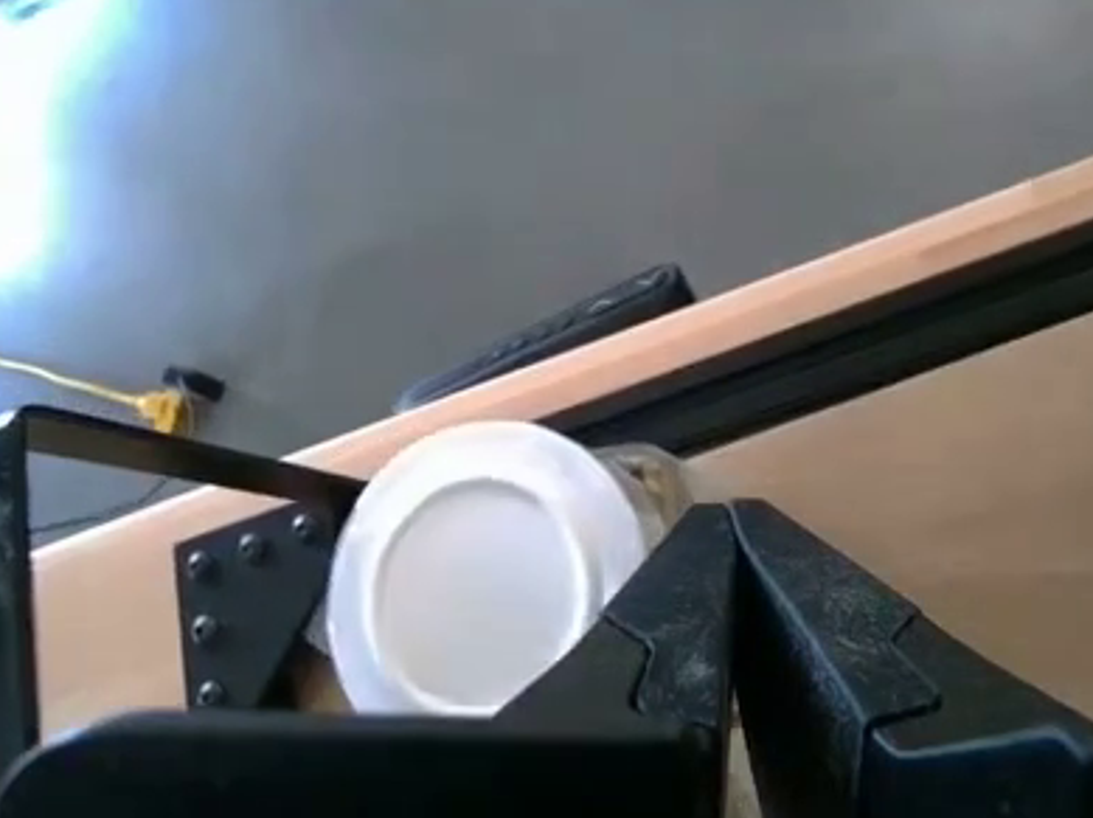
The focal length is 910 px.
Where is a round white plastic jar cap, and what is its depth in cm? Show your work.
Location: (493, 543)
Edges: (347, 686), (583, 450)
Size in pixels = √((583 − 347)² + (686 − 450)²) = 334 px
Real size ≈ 4.2 cm
Distance = focal length × real size ÷ size in pixels = 910 × 4.2 ÷ 334 = 11.4 cm
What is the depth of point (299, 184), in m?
1.395
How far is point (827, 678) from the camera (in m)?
0.067
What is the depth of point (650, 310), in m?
0.329
